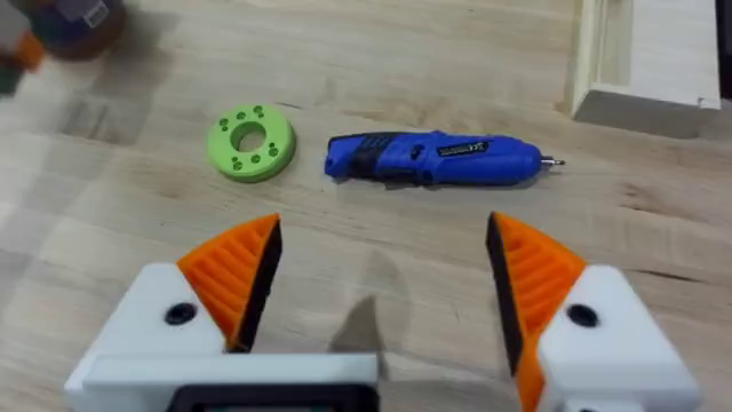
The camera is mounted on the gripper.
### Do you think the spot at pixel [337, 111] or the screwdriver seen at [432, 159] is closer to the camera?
screwdriver seen at [432, 159]

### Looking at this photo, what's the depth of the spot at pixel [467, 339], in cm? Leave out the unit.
36.3

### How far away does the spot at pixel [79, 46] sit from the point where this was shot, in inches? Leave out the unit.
19.7

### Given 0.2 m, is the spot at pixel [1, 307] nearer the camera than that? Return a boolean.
False

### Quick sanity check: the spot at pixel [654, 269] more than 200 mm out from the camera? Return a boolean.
True

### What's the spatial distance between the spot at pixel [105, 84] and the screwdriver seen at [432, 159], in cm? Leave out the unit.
40.9

